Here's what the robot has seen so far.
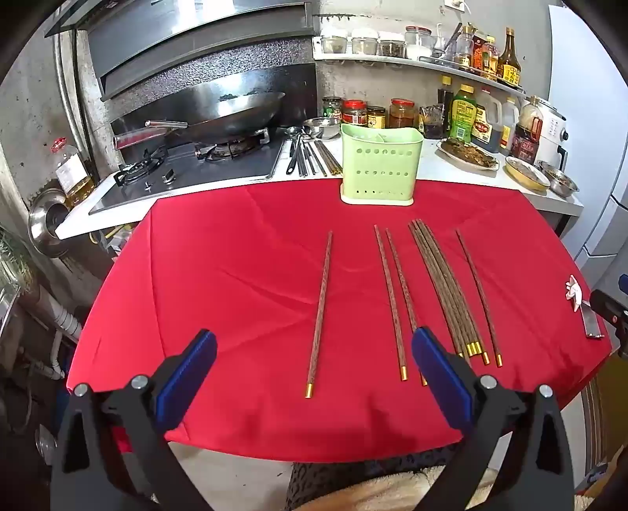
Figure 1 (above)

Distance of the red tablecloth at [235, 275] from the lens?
Around 341 millimetres
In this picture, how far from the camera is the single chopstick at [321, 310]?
Around 290 millimetres
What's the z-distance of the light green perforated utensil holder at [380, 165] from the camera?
Around 376 millimetres
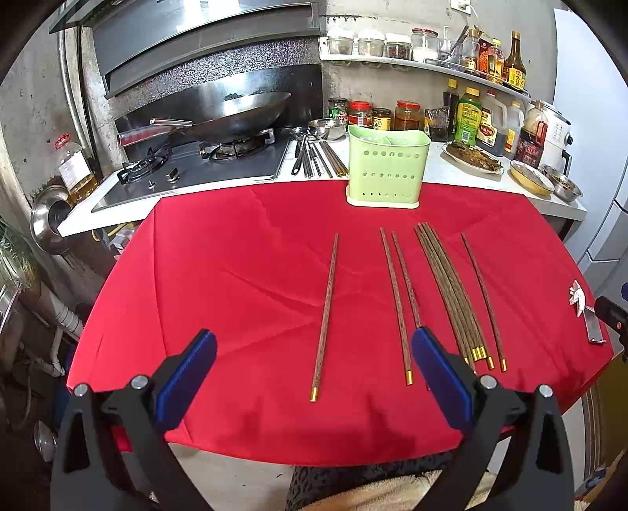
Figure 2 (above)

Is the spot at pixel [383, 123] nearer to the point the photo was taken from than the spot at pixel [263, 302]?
No
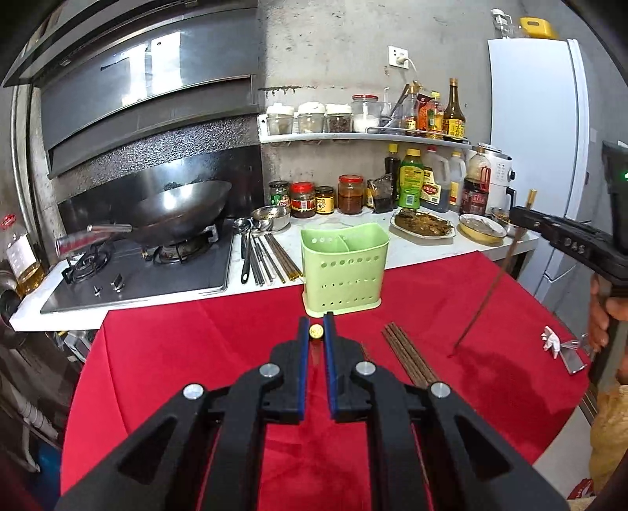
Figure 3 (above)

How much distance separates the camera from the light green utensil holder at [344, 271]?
Around 379 millimetres
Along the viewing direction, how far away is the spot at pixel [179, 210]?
Around 680 millimetres
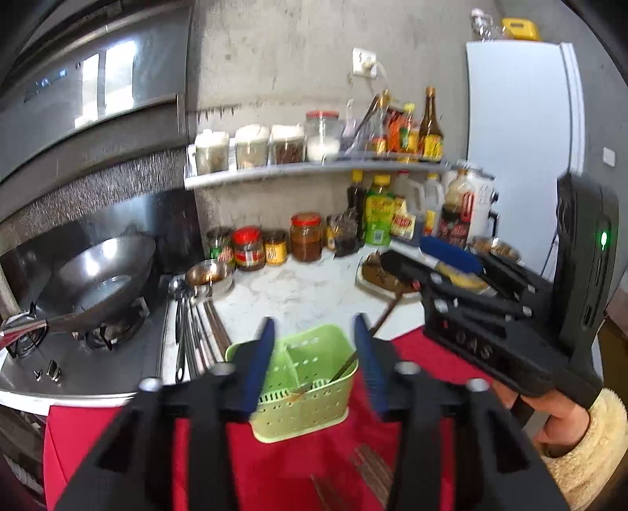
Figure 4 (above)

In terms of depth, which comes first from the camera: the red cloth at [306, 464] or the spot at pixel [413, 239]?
The red cloth at [306, 464]
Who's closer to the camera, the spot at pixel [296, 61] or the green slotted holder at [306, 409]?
The green slotted holder at [306, 409]
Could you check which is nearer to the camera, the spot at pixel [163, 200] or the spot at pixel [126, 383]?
The spot at pixel [126, 383]
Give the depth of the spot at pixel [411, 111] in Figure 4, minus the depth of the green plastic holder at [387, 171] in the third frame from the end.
202 millimetres
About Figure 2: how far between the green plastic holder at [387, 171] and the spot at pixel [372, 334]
Around 270 millimetres
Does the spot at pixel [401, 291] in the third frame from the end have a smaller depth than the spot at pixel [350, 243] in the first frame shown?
Yes
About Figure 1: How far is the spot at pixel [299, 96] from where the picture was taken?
Around 710 millimetres
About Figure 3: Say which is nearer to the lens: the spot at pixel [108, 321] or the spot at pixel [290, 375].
The spot at pixel [290, 375]
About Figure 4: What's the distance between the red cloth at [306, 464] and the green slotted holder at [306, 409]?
Around 96 millimetres
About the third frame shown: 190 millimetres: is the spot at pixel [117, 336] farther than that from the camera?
Yes
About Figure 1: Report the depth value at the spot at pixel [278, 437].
Around 195 millimetres
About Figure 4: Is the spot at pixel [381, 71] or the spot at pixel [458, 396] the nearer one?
The spot at pixel [458, 396]
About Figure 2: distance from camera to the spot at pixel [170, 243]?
Around 402 millimetres
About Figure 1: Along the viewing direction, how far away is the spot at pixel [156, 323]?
Around 287 millimetres
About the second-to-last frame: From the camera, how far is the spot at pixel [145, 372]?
Around 300 millimetres
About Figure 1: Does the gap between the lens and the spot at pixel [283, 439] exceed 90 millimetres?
Yes
